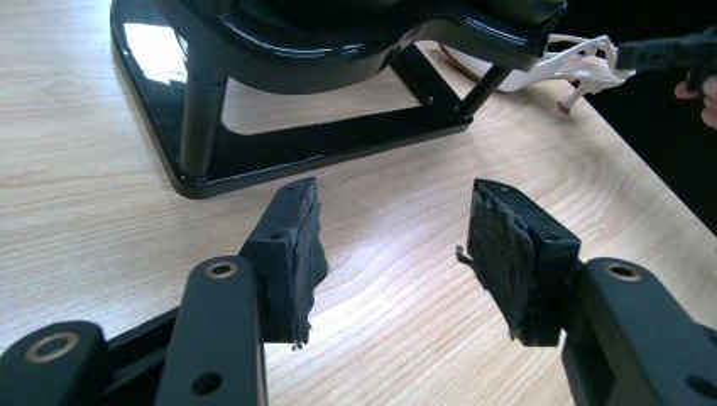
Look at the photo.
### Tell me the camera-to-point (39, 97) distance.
The depth is 19.4 cm.

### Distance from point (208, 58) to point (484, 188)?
I'd say 10.7 cm.

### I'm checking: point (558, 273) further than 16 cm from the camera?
no

